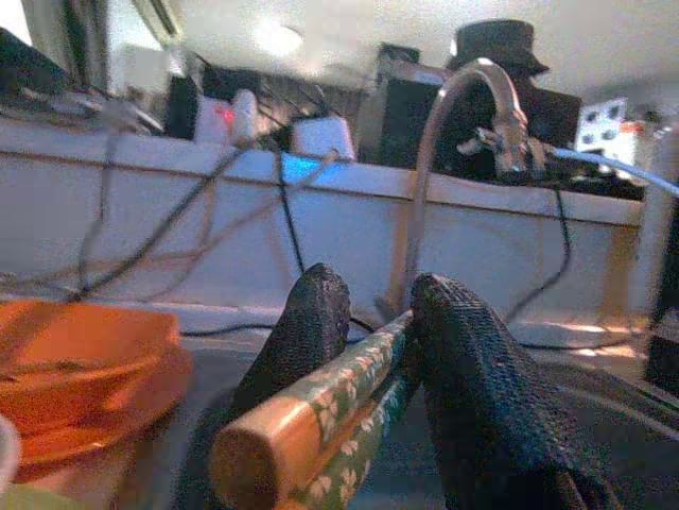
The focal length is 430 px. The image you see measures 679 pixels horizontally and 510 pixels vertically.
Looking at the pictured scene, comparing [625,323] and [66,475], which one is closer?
[66,475]

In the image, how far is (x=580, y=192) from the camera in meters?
0.58

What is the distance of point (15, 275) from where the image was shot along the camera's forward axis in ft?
1.56

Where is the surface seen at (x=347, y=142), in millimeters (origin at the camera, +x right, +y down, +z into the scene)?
(3, -132, 503)

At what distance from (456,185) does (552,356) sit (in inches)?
10.77

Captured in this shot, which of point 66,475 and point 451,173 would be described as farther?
point 451,173

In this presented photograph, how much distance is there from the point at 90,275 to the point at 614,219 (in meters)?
0.69

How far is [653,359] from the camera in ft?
1.71

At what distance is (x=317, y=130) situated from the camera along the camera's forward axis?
0.50 metres

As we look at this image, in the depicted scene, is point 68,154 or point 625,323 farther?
point 625,323

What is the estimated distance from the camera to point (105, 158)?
47.0cm

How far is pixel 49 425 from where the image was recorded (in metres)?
0.29

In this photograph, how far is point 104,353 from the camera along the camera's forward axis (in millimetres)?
376

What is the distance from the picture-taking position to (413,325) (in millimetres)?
98

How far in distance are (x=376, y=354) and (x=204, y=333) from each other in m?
0.49

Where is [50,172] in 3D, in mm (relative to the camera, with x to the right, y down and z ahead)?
(-325, -92, 470)

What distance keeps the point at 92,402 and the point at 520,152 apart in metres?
0.37

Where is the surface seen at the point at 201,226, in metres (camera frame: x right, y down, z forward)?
(-0.168, -0.034, 0.502)

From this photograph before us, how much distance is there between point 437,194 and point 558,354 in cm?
28.6

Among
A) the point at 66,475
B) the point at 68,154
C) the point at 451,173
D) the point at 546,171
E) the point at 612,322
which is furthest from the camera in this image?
the point at 612,322

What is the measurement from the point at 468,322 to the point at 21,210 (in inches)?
21.65

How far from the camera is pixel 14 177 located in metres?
0.47

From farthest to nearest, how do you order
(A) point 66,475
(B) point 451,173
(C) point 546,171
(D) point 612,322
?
(D) point 612,322 > (B) point 451,173 > (C) point 546,171 > (A) point 66,475
